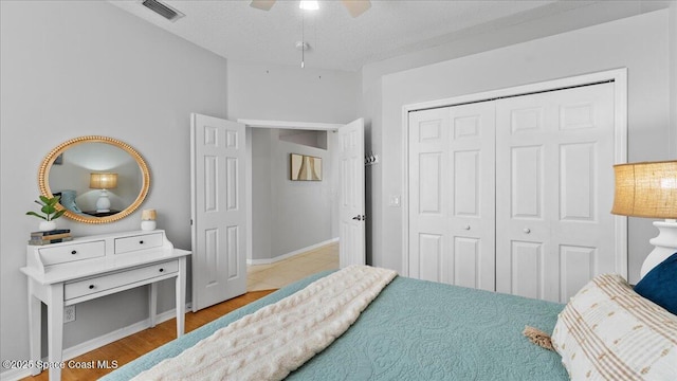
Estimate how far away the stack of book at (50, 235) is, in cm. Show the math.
Endpoints: (29, 240), (71, 234)
Actual size ≈ 28.4 cm
Size in the image = √((71 - 29)² + (240 - 234)²) = 42 px
Focal length ≈ 310 px
Distance from the camera = focal length · actual size / size in the image = 310 · 28.4 / 42 = 209.6 cm
